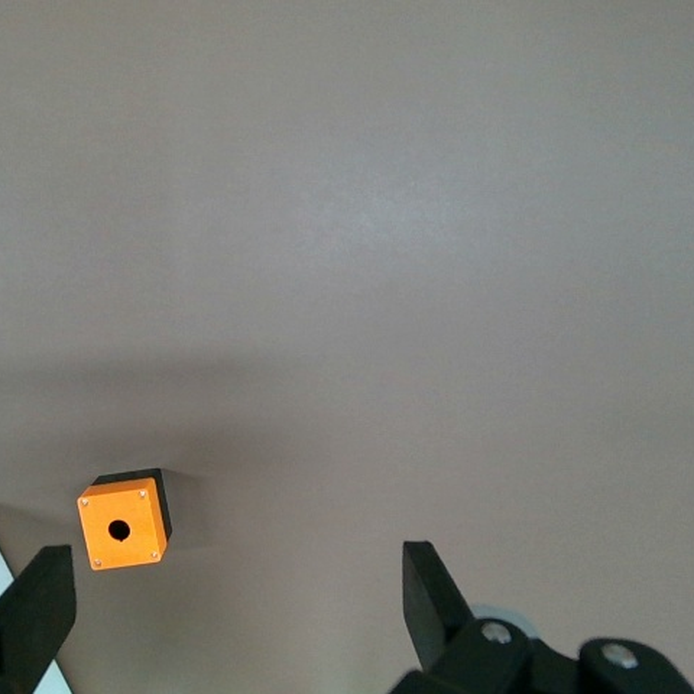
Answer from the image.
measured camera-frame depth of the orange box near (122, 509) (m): 0.550
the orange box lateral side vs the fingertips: left
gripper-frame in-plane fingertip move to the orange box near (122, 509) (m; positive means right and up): (-0.136, -0.142)
